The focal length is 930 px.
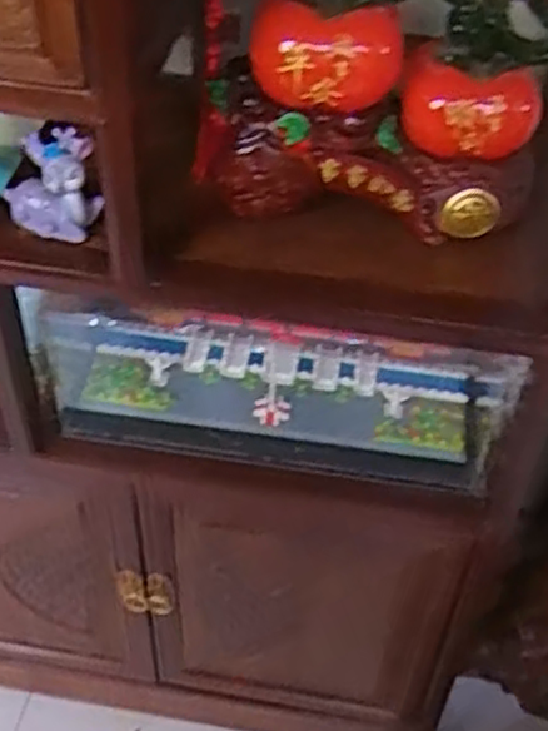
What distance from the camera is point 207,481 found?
878mm

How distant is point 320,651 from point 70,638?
0.31 m

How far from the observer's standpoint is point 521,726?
1.30m

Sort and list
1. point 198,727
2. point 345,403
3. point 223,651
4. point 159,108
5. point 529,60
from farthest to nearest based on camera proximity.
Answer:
1. point 198,727
2. point 223,651
3. point 345,403
4. point 159,108
5. point 529,60

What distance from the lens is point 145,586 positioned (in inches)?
40.13

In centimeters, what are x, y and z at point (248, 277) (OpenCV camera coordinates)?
(-1.9, -6.5, 67.5)

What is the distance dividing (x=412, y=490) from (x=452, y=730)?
607 mm

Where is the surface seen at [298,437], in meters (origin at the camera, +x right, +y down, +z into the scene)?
(0.023, 0.067, 0.870)

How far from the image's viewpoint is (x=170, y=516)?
0.91 meters

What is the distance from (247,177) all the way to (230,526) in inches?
14.36

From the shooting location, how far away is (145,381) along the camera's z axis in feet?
2.97

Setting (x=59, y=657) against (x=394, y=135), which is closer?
(x=394, y=135)

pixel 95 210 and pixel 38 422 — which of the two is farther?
pixel 38 422

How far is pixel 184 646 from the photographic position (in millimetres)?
1133

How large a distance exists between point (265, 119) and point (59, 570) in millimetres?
597

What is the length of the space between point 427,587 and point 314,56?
0.57 meters

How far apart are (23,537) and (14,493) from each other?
0.274 ft

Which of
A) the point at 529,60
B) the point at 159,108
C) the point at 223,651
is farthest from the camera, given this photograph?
the point at 223,651

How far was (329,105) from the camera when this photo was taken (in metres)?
0.64

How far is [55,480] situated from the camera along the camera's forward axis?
2.975 feet

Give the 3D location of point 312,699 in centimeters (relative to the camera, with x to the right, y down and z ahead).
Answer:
(4.8, 41.3, 117.7)

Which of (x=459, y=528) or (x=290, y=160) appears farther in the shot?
(x=459, y=528)

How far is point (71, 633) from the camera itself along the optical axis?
1147mm
